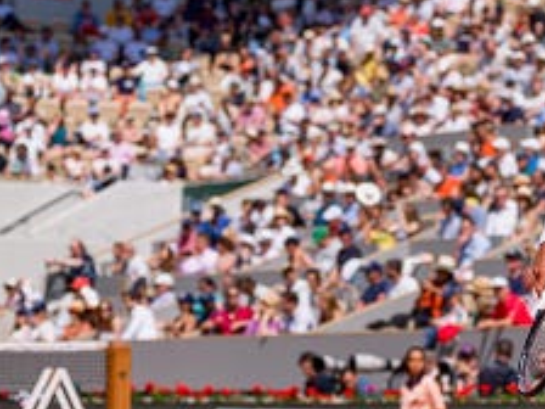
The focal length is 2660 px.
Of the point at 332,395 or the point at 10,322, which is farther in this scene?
the point at 10,322

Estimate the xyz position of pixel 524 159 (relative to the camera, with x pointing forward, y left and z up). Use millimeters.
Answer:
(36627, -3470, 620)

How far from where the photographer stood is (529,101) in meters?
39.8

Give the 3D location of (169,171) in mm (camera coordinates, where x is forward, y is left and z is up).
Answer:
(44059, 1714, 545)

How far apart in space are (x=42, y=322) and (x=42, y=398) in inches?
422

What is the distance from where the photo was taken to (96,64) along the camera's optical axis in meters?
48.6

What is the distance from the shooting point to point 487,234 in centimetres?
3384

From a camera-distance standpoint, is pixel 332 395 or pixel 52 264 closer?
pixel 332 395

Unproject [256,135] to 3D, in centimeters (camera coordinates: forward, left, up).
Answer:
(4448, 26, 116)

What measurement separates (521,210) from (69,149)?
13152mm

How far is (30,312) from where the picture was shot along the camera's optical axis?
1501 inches

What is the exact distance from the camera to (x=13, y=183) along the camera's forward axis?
43747mm

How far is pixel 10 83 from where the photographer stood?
4758cm

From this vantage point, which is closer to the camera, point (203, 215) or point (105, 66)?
point (203, 215)

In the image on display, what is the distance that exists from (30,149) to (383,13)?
24.1 ft

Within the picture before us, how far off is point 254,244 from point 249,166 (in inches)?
216

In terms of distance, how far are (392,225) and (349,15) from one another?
44.6ft

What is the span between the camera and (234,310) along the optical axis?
34667 millimetres

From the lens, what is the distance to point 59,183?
4403 centimetres

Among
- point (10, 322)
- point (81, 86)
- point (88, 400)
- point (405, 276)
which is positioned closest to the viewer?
point (88, 400)

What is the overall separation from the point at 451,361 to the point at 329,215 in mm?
9446

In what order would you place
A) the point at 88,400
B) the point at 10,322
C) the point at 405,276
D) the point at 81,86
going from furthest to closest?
the point at 81,86 > the point at 10,322 > the point at 405,276 > the point at 88,400

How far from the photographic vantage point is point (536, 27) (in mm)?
42983
